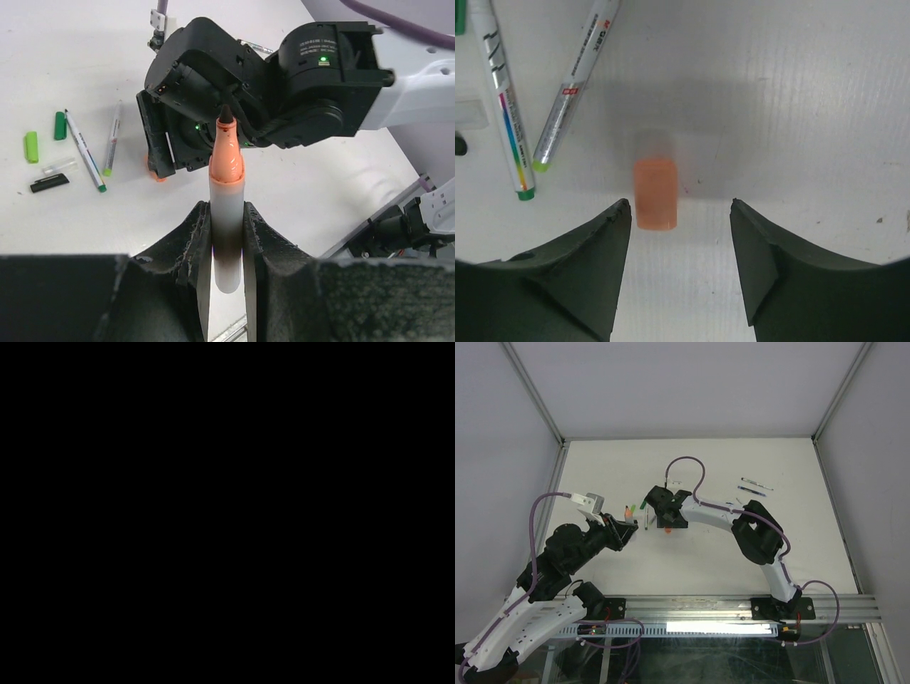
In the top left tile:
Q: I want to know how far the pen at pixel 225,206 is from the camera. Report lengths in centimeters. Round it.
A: Estimated at 11 centimeters.
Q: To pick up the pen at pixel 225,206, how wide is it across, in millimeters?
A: About 14 millimeters, judging by the image.
